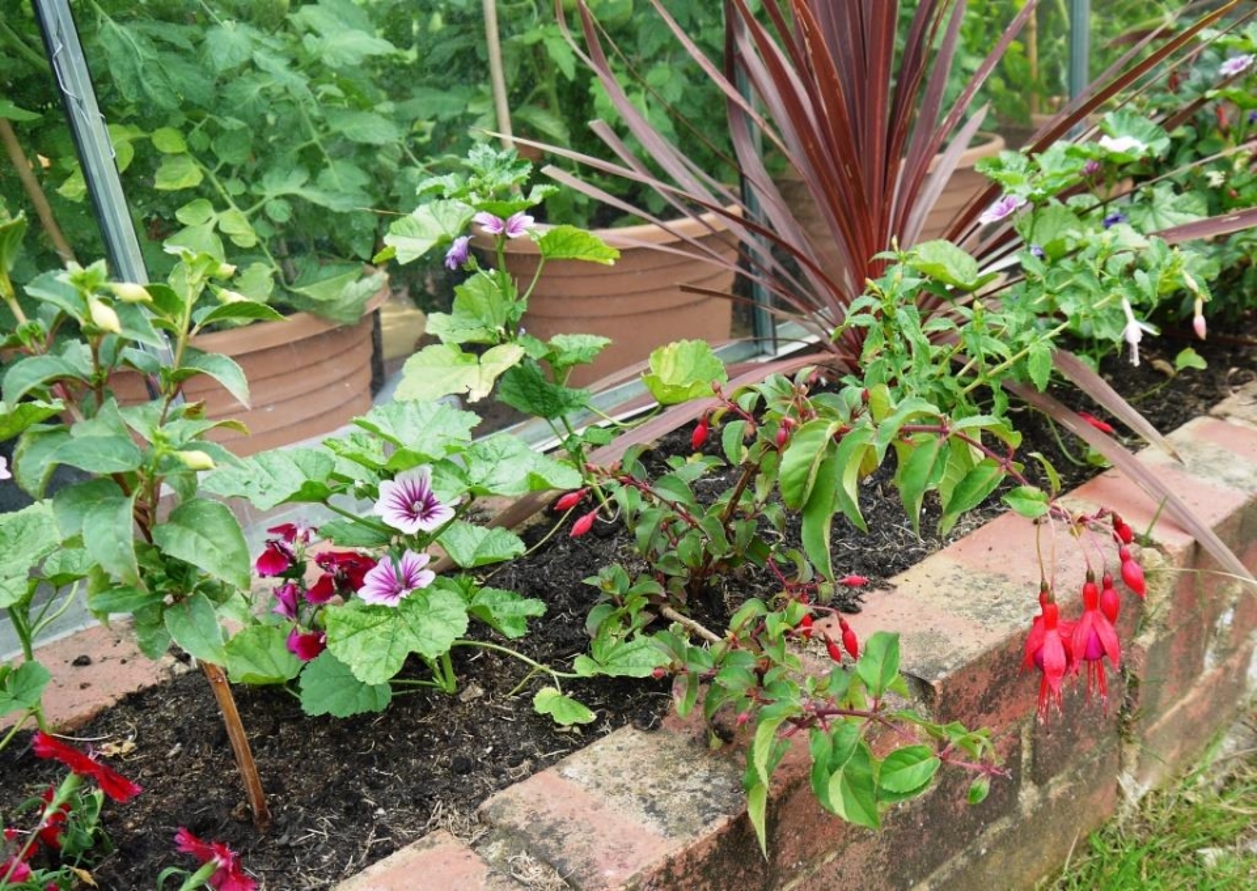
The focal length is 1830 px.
> I'd like to know the distance between the fuchsia flower cluster at (1084, 631) and the drooping fuchsia blossom at (1049, 652).
0.1 feet
> How long would a straight line from the magenta flower at (411, 503) to the terracotta plant pot at (287, 377) be?
1.9 feet
> What depth does the camera see the wooden stake in soil at (238, 745) at?
4.1 feet
> how far apart the wooden stake in soil at (238, 745) and the green leaf at (394, 632)
0.4 feet
> i need the depth for the terracotta plant pot at (287, 377)
6.0 feet
> How wide is the magenta flower at (411, 503), so I know how far to open the claw?
0.2 feet
> For a 0.09 feet opening, is the wooden stake in soil at (238, 745) narrow enough? Answer yes or no.
yes
